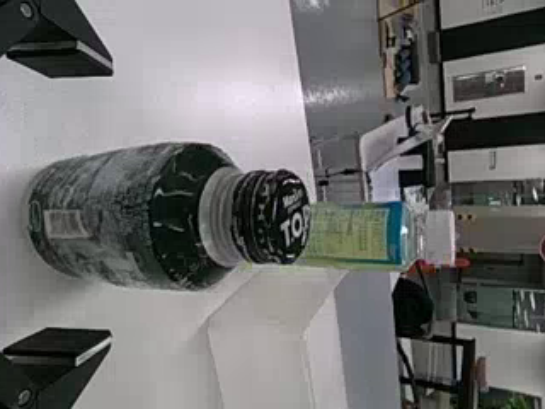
The camera is separated from the point at (419,333) by 170.2 centimetres.
Looking at the point at (292,275) and the point at (38,126), the one further back is the point at (292,275).
Depth-wise, of the point at (280,70) and the point at (184,208), the nearer is the point at (184,208).
